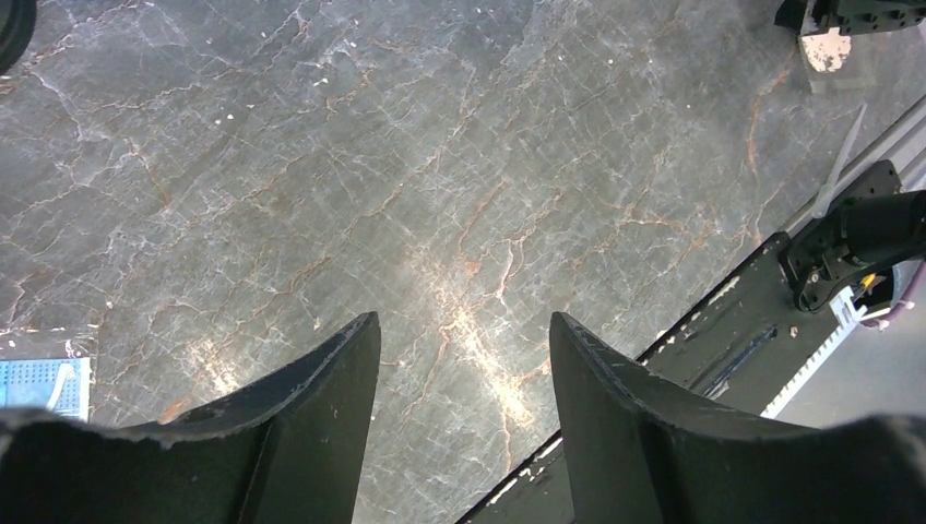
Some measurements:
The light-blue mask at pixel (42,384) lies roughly 23.5 cm from the fingertips.
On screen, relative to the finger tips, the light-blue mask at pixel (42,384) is lower.
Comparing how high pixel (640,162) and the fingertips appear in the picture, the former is higher.
